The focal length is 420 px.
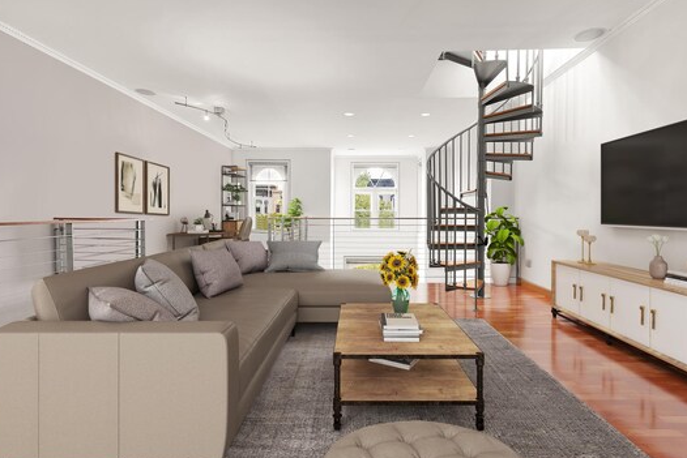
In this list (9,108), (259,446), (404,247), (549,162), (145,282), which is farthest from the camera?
(404,247)

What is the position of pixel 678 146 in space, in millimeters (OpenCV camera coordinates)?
(2557, -628, 3093)

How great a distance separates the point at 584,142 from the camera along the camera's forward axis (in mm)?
4550

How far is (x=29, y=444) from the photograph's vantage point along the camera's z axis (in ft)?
5.54

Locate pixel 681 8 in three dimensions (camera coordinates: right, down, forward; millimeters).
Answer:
(2608, -1704, 3110)

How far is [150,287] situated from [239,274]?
144 centimetres

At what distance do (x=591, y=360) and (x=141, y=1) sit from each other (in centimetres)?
431

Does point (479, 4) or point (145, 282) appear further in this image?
point (479, 4)

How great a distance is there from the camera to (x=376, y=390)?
2.16m

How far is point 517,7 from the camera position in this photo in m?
3.18

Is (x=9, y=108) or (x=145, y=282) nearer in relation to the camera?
(x=145, y=282)

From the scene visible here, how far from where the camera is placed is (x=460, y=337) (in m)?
2.32

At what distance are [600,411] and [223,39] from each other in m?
4.00

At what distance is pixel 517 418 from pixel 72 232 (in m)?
4.08

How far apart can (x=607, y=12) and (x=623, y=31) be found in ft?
2.08

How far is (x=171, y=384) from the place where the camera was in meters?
1.66

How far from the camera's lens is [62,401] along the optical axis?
5.50ft

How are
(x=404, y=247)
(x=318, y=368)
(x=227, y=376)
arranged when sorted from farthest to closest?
(x=404, y=247), (x=318, y=368), (x=227, y=376)

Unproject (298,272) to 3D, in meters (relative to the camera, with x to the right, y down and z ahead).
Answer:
(-0.47, 0.45, 4.45)

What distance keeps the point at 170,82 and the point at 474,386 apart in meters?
4.63

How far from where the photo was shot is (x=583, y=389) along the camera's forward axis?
103 inches

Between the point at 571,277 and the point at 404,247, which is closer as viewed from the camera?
the point at 571,277

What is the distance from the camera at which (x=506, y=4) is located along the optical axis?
3.14m
